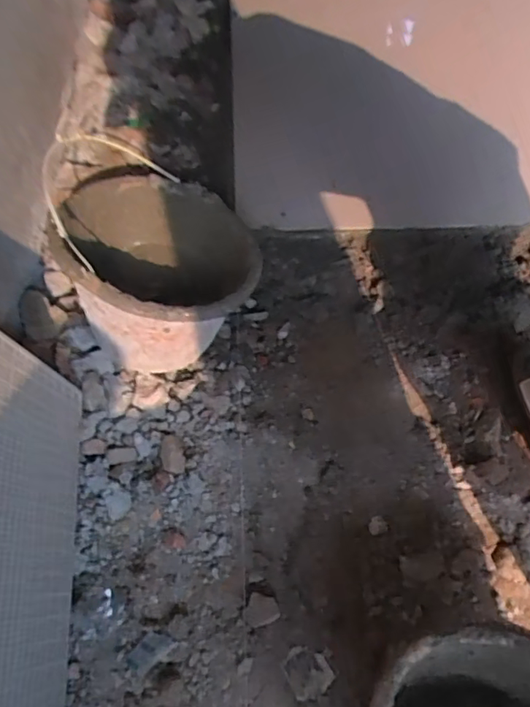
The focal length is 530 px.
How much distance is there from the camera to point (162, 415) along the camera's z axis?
0.804 meters

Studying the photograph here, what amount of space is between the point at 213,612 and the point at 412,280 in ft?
2.078

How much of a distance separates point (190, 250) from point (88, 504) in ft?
1.355

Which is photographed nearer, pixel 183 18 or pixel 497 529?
pixel 497 529

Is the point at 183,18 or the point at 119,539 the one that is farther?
the point at 183,18

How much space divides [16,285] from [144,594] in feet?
1.594

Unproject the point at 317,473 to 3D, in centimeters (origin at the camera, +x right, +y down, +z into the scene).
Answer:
(7.7, 17.8, 78.0)

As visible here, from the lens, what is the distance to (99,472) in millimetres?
750

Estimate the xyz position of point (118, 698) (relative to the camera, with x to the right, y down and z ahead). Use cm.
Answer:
(-17.9, 42.2, 64.3)

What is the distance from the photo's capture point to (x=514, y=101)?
1422 mm

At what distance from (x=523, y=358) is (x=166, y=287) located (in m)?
0.577

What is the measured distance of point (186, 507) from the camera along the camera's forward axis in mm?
740

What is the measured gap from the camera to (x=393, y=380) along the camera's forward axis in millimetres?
857

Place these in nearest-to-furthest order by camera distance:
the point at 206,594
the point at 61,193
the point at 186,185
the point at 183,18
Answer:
1. the point at 206,594
2. the point at 186,185
3. the point at 61,193
4. the point at 183,18

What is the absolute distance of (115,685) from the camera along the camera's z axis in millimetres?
649

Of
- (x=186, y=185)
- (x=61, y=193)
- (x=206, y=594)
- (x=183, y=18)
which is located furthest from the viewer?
(x=183, y=18)

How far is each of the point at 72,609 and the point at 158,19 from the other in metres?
1.402

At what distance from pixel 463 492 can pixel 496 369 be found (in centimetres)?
21.8

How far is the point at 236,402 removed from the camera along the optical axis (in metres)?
0.832

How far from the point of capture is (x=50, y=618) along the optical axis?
610 millimetres

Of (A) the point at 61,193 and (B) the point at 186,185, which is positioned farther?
(A) the point at 61,193

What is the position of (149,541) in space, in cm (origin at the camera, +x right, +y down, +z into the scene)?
(-16.2, 26.3, 73.6)

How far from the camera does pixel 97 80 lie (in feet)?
3.865
